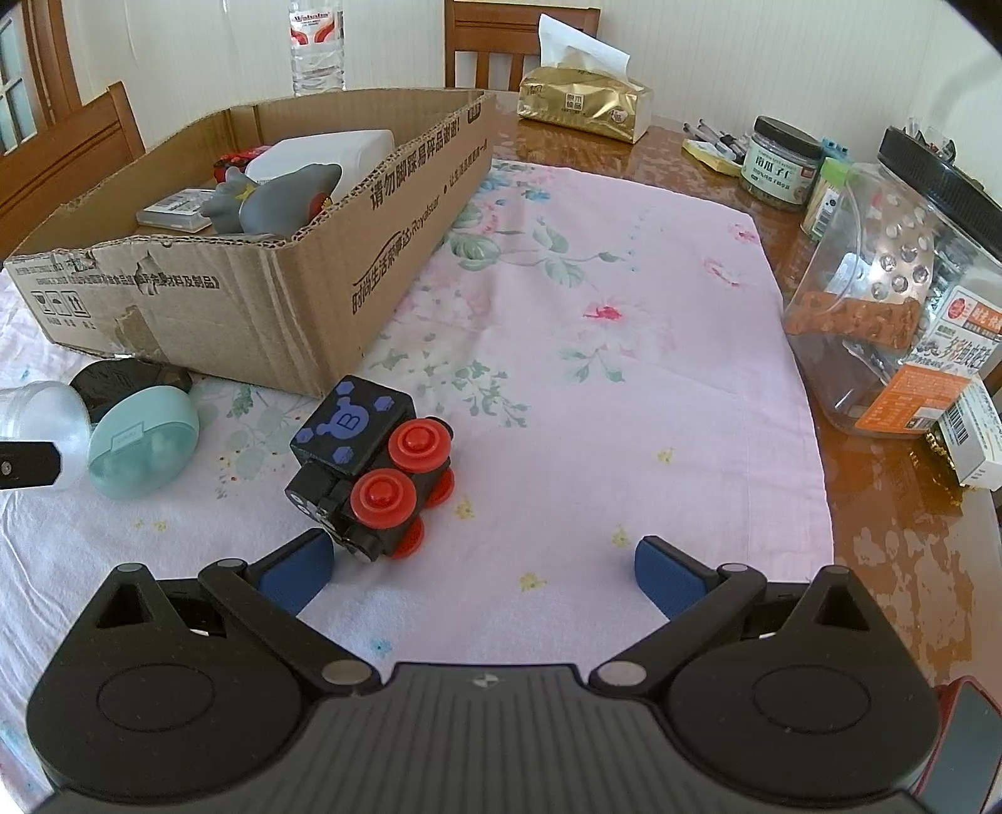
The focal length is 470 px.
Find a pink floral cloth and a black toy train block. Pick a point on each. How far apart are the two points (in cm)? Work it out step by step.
Pink floral cloth: at (593, 332), depth ≈ 21.6 cm
Black toy train block: at (374, 462), depth ≈ 14.3 cm
Difference across the image ≈ 10.3 cm
Depth difference = 21.6 - 14.3 = 7.3 cm
Straight-line distance = √(difference across the image² + depth difference²) = √(10.3² + 7.3²) = 12.6 cm
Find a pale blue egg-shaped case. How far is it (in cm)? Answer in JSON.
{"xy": [144, 442], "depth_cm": 14.7}
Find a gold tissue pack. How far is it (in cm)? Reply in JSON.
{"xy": [568, 97], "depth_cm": 38.6}
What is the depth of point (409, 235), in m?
0.20
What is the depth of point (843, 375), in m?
0.18
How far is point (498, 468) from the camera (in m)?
0.17
